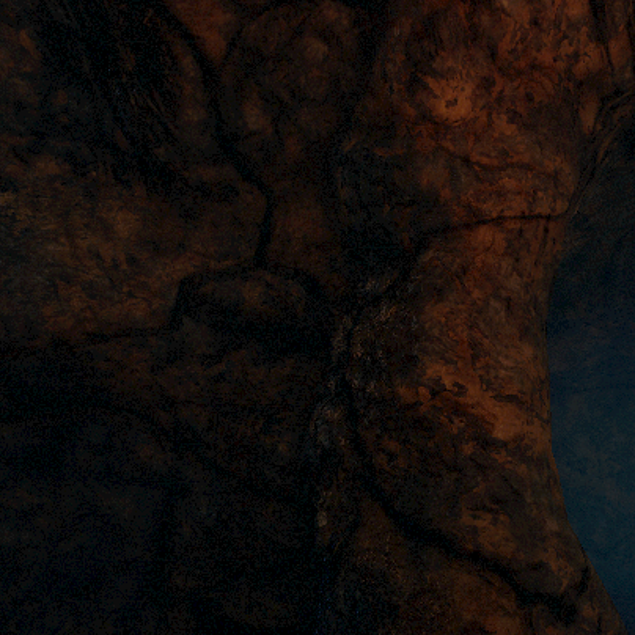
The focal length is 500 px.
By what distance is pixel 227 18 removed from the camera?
3.56 meters

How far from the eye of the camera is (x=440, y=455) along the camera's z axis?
2.90 metres

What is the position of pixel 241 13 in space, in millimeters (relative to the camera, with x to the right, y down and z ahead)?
(-475, -2020, 3584)

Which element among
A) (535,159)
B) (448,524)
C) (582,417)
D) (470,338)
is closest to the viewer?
(448,524)

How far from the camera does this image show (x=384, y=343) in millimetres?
3376

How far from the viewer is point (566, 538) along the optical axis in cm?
276

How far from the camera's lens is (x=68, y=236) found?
3.98 meters

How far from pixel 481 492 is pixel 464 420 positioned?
0.42m

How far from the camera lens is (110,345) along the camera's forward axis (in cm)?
397

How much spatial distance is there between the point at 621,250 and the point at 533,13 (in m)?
4.31

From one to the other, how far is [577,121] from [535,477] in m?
2.46

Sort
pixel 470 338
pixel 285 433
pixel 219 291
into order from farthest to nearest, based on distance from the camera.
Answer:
pixel 219 291, pixel 285 433, pixel 470 338

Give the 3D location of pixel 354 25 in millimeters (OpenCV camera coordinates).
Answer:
(290, -2050, 3673)

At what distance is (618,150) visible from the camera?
3996 millimetres

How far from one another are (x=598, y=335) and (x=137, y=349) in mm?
8028

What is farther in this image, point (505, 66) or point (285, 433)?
point (285, 433)

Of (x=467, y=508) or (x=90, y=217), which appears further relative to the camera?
(x=90, y=217)

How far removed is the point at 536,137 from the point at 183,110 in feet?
7.94

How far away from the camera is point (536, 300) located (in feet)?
10.7

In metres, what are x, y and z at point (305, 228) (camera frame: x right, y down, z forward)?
(-0.06, -0.71, 4.17)

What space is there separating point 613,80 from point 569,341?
6.20 m

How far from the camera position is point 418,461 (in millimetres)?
2961
